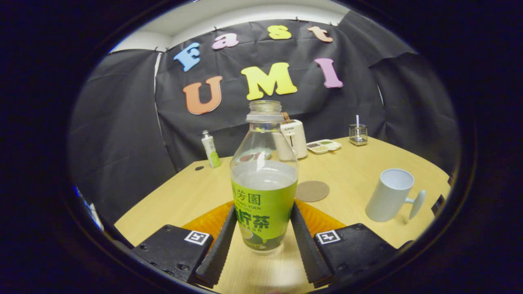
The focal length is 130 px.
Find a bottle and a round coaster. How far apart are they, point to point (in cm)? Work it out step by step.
Bottle: at (264, 162), depth ≈ 9.7 cm
Round coaster: at (313, 190), depth ≈ 30.7 cm
Difference across the image ≈ 16.5 cm
Depth difference = 30.7 - 9.7 = 21.0 cm
Distance = √(difference across the image² + depth difference²) = √(16.5² + 21.0²) = 26.7 cm
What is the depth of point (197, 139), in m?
0.812
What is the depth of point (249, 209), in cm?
9.7
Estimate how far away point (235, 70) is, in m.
0.739
